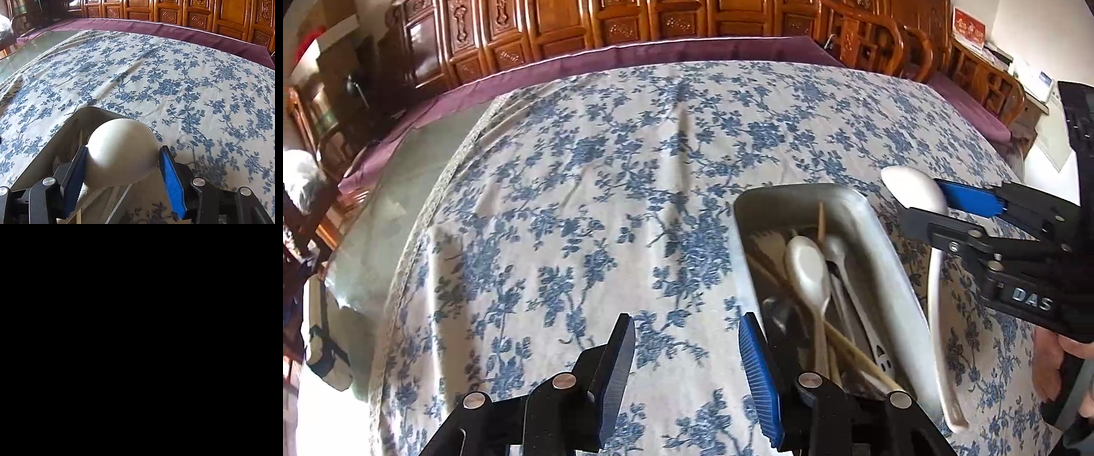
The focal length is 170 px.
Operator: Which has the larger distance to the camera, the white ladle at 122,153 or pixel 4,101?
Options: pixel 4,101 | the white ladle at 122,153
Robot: pixel 4,101
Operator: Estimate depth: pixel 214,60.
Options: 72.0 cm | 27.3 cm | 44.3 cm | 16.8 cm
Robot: 44.3 cm
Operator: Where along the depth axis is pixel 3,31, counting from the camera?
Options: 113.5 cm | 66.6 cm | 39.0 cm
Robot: 113.5 cm
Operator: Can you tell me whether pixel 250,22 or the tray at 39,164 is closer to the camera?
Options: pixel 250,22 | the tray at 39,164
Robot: the tray at 39,164
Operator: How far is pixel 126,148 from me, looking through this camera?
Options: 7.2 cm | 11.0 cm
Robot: 11.0 cm
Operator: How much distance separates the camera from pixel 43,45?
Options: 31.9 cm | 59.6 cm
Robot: 59.6 cm
